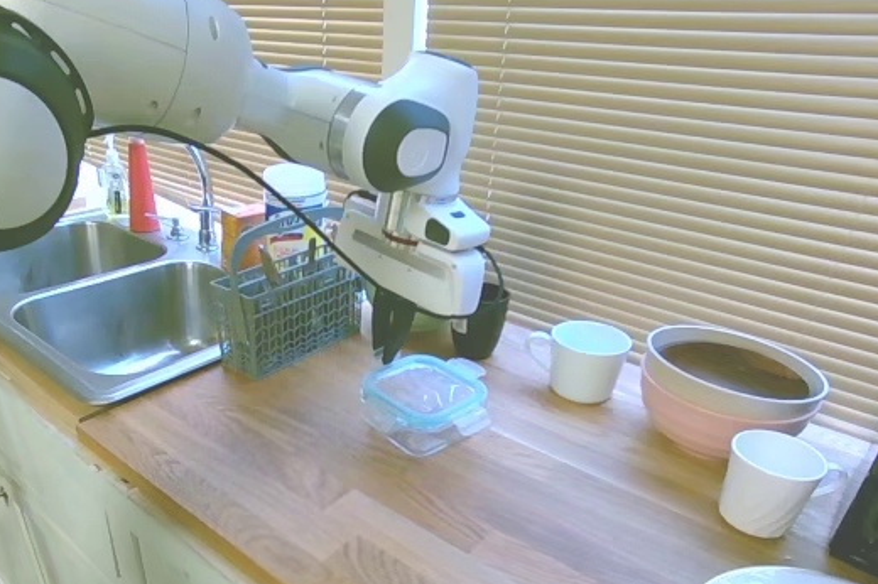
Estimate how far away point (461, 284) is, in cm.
69.2
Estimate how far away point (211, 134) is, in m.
0.459
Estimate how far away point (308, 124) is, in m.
0.630
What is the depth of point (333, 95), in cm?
61.5
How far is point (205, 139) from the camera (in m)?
0.463
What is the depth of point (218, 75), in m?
0.425
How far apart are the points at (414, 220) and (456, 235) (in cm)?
5.1
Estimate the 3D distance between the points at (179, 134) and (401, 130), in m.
0.221
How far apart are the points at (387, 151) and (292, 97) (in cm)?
12.1
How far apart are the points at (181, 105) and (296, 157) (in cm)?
26.4
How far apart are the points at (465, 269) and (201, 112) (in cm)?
34.2
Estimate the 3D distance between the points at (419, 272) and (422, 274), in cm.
0.5
